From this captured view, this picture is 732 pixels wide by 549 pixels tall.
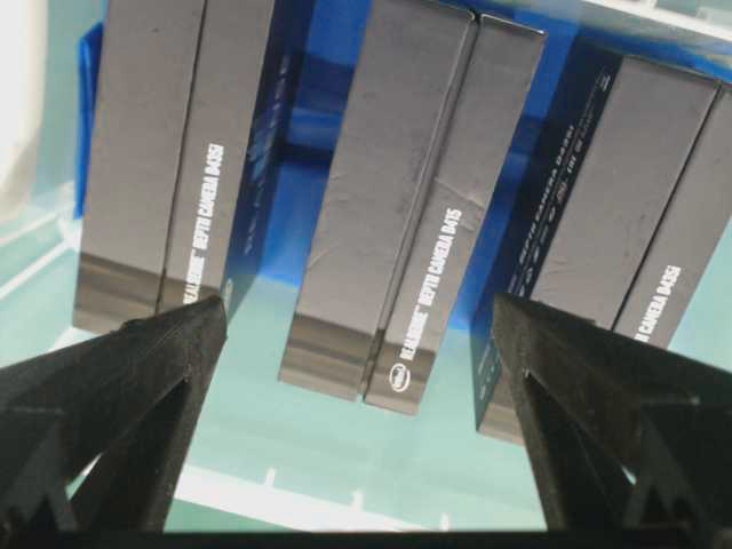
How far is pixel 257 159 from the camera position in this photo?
0.276 m

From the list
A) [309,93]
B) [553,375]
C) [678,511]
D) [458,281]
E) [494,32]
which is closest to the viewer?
[678,511]

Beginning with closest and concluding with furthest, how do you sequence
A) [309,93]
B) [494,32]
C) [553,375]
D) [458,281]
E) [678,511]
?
[678,511]
[553,375]
[494,32]
[458,281]
[309,93]

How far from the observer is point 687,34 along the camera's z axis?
0.203m

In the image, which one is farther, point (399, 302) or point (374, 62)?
point (399, 302)

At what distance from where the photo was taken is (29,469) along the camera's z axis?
8.5 centimetres

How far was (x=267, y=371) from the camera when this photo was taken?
0.323m

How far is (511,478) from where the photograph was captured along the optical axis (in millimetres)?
305

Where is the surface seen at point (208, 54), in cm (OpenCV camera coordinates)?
(-4.9, -7.3, 23.7)

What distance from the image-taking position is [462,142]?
0.239 meters

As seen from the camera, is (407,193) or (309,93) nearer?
(407,193)

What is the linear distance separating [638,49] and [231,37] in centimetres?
15.0

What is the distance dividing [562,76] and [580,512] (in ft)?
0.786

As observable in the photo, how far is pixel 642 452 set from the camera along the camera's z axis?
0.088m

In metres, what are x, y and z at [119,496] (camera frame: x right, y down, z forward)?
(-0.040, 0.035, 0.122)

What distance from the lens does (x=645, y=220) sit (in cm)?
24.6

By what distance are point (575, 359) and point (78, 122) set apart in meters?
0.261

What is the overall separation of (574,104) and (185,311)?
187 millimetres

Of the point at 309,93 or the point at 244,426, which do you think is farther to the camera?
the point at 309,93

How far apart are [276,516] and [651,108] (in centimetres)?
18.0

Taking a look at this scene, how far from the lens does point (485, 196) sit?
24.6 centimetres

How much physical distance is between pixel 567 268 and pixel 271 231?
0.499 feet

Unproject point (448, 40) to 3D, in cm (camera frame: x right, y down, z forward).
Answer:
(2.6, -7.4, 22.7)
